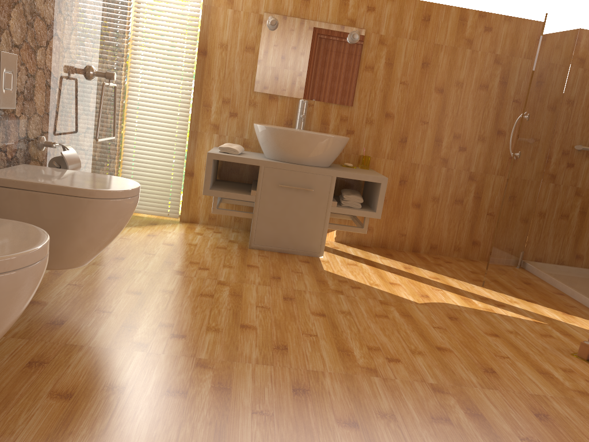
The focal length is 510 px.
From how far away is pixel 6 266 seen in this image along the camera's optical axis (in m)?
1.02

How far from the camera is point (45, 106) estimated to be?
2235 millimetres

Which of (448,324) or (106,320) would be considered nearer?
(106,320)

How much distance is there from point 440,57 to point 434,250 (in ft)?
4.59

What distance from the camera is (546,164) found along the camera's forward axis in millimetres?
3761

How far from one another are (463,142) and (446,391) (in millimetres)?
2326

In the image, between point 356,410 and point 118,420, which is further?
point 356,410

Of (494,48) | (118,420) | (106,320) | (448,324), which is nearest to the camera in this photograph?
(118,420)

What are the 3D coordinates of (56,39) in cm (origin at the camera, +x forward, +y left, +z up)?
(226, 105, 80)

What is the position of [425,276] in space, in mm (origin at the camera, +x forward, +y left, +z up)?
(3229, -828, -351)

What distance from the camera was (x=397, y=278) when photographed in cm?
308

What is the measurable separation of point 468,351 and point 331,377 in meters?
0.73

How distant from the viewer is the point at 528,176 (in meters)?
3.38

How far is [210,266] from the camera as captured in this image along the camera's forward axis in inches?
110

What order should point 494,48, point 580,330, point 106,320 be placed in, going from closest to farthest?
point 106,320 < point 580,330 < point 494,48

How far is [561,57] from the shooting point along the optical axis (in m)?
3.31

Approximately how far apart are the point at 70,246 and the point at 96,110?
1333 mm

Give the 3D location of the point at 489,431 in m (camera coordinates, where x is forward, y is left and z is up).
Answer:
(1.60, -0.61, -0.66)

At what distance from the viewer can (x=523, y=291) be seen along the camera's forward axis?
10.6 ft

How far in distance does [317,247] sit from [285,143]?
2.27 feet

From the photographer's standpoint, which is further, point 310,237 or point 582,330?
point 310,237

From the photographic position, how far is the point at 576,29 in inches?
136

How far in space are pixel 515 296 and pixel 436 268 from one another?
54 cm
